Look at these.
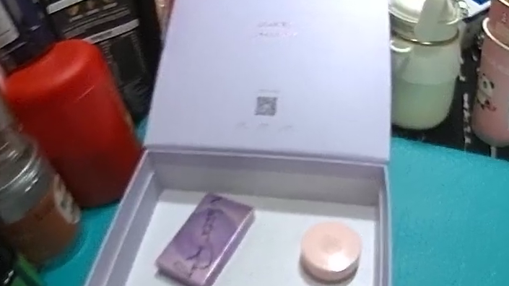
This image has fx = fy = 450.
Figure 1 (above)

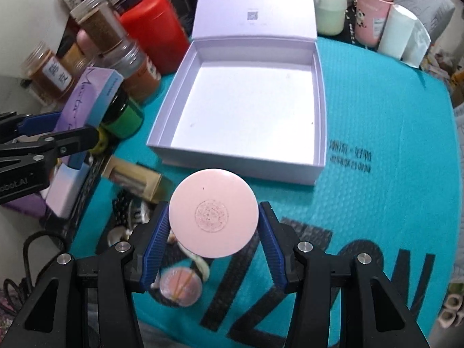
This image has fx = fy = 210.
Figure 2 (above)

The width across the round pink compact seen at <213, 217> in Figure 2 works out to 0.05 m.
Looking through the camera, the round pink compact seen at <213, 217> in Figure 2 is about 0.10 m away.
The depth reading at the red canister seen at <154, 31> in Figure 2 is 0.32 m.
